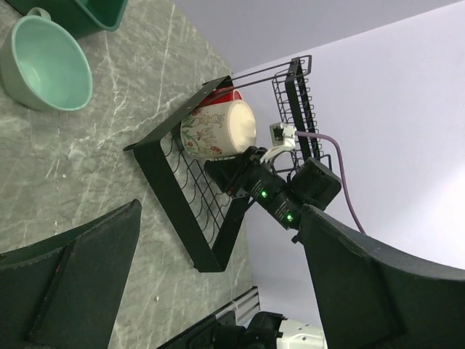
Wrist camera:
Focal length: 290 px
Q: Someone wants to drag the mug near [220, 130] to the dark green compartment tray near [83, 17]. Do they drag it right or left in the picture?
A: left
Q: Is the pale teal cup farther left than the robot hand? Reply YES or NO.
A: YES
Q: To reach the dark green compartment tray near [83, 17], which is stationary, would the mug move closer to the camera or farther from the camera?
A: closer
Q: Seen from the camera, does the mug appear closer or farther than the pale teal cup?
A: farther
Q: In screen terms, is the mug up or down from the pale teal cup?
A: down
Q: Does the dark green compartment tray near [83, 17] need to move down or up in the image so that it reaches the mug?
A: down
